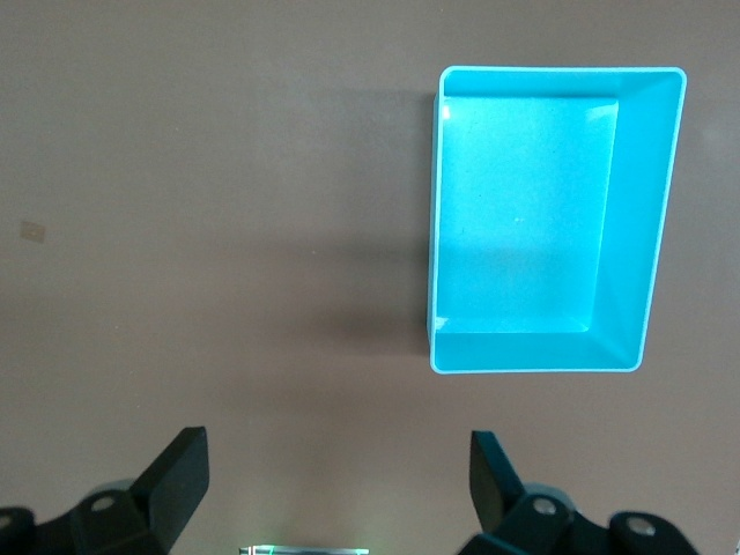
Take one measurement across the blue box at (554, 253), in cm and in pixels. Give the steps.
Physical size ≈ 32.4 cm
Endpoints: (551, 370), (560, 68)
Size in pixels = sqrt((560 - 551)^2 + (370 - 68)^2) = 302 px
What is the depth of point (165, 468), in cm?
12.2
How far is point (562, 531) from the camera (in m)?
0.10
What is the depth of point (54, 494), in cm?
64.5
